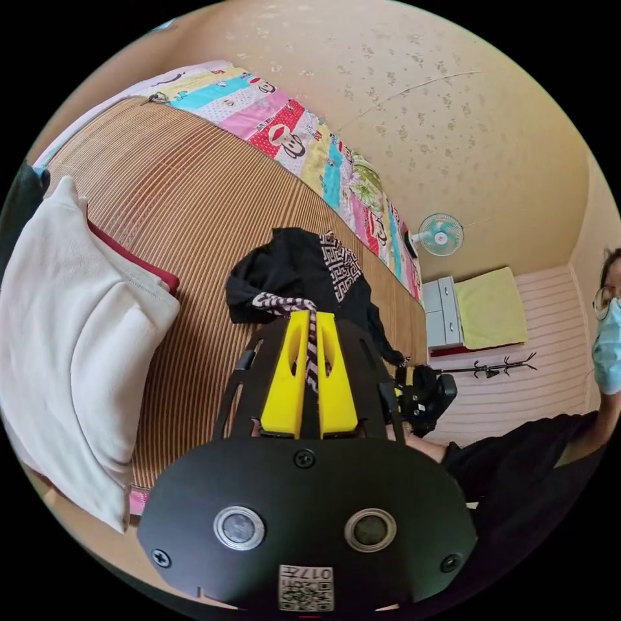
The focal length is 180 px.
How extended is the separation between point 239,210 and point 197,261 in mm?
148

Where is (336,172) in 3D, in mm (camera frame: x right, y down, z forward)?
(99, -655, 677)

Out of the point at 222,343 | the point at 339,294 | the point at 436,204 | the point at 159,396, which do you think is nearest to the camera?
the point at 159,396

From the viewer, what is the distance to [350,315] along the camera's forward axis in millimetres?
530

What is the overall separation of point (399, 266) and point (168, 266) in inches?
43.05

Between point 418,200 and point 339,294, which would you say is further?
point 418,200

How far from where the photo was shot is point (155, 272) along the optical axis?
0.596 feet

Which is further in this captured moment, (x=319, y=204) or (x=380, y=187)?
(x=380, y=187)

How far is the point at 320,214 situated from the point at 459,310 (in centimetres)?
219.0

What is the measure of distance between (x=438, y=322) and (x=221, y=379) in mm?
2249

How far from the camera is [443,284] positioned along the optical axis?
1911mm

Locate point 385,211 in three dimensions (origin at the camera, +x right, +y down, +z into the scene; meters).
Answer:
(0.463, -0.680, 1.025)

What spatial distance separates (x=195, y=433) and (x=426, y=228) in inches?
63.52

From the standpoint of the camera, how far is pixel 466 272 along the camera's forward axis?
1.821 metres

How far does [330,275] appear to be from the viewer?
48.2 centimetres

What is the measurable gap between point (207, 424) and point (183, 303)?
0.192 metres

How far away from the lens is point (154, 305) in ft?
0.511

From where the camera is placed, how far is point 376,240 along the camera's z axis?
0.824m

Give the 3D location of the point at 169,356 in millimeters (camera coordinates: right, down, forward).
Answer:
(-210, 58, 213)

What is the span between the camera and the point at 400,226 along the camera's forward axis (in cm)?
123.6

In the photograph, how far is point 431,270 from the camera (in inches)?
76.02

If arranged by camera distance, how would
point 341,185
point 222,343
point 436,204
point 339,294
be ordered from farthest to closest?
point 436,204 → point 341,185 → point 339,294 → point 222,343

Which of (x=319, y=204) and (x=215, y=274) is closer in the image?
(x=215, y=274)
